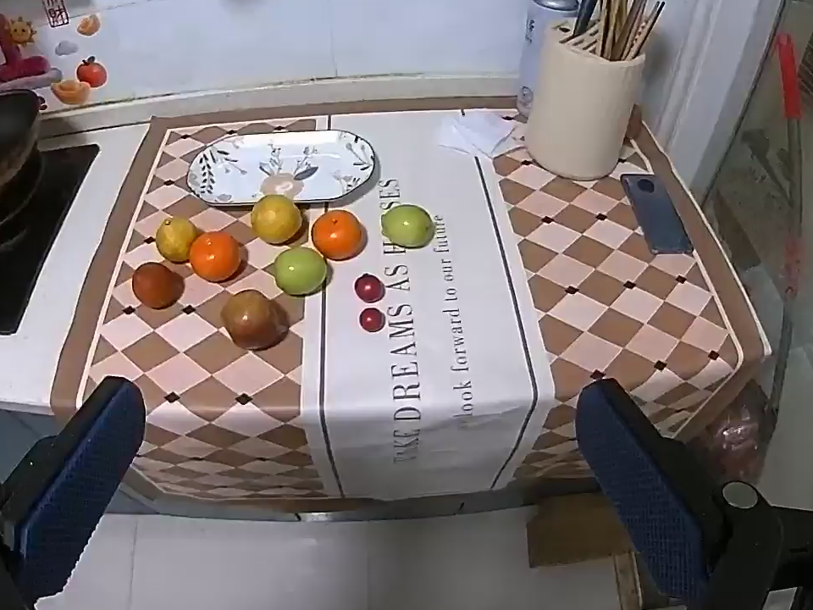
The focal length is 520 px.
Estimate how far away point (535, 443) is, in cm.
58.7
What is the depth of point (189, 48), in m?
0.82
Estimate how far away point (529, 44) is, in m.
0.76
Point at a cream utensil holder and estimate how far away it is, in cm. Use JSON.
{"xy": [585, 93], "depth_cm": 63.4}
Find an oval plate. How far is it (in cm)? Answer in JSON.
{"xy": [308, 166], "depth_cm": 77.3}
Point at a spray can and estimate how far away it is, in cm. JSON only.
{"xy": [553, 2], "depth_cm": 69.5}
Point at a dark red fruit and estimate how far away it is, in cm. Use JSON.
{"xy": [369, 289], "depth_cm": 60.5}
